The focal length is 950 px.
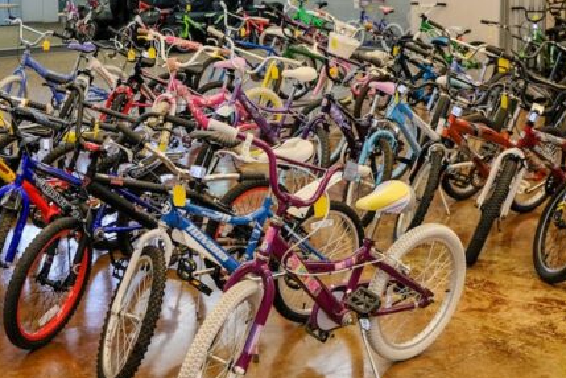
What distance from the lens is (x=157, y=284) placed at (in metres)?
2.76

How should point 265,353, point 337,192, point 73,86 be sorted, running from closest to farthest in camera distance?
point 265,353, point 73,86, point 337,192

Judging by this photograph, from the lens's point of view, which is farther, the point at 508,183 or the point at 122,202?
the point at 508,183

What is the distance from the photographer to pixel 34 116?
11.0 feet

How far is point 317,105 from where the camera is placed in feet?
15.2

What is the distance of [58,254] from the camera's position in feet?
10.5

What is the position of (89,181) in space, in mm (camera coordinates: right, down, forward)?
(-595, -23, 2892)

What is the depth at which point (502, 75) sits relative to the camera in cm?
488

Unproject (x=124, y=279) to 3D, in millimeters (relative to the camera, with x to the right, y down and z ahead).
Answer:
(-466, 262, 2804)

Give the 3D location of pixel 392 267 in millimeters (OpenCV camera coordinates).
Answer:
(328, 232, 2908)

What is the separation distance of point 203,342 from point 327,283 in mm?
594

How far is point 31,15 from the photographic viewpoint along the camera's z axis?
9532mm

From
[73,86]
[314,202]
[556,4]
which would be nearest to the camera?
[314,202]

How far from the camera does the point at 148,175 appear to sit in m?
3.08

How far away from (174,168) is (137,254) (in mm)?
271

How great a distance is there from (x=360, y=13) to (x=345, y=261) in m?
6.72

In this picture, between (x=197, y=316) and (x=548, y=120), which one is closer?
(x=197, y=316)

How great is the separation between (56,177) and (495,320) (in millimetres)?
1646

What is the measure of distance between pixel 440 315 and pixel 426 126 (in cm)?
108

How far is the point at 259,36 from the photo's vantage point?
7.23 m

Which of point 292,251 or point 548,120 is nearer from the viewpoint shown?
point 292,251

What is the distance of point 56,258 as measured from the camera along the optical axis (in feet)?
10.5

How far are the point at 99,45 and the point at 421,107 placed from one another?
219 centimetres
